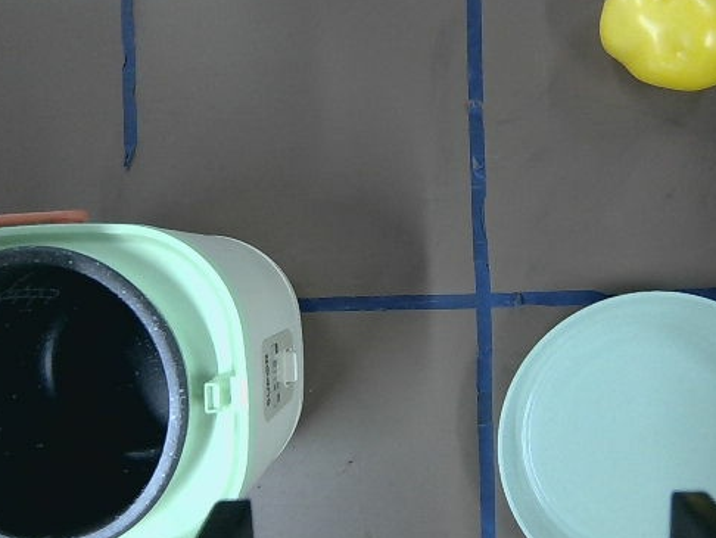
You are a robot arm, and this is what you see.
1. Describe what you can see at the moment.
An open rice cooker with a dark inner pot sits on the left of a grey-brown surface marked with blue lines, with a pale round plate at the lower right and a shiny yellow object at the upper right.
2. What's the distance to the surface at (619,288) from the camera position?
45.0 centimetres
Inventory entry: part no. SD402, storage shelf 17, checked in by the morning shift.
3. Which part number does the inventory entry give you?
Part no. SD402
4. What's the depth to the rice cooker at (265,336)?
36.4 centimetres
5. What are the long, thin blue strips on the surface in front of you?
They look like strips of blue tape.
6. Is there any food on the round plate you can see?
No, the part of the plate in view is empty.
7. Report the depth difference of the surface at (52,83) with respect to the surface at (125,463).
9.2 centimetres
